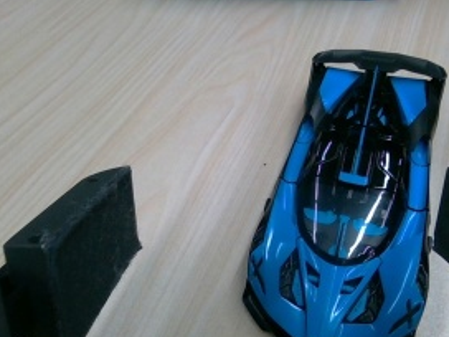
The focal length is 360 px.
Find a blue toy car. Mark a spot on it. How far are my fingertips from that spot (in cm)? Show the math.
Where the fingertips would meet: pixel (284, 184), depth ≈ 11.4 cm
Blue toy car: pixel (335, 296), depth ≈ 13.0 cm
Ahead = object depth − fingertip depth = 13.0 − 11.4 = 1.6 cm
Right of the fingertips ≈ 2.0 cm
Down from the fingertips ≈ 4.2 cm
Straight-line distance = √(ahead² + right² + down²) = √(1.6² + 2.0² + 4.2²) = 4.9 cm
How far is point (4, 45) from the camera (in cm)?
29.9
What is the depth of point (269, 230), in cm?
14.6
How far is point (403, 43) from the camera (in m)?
0.249
